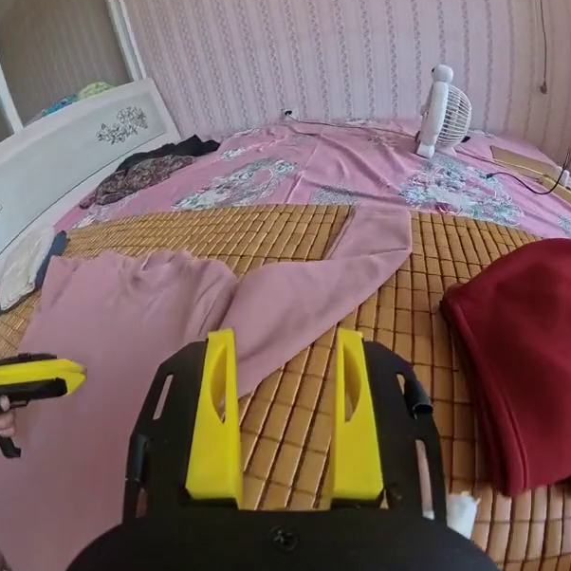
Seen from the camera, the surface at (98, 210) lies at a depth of 971 millimeters.
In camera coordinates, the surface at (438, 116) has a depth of 611 millimeters.
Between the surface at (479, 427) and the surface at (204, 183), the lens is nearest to the surface at (479, 427).
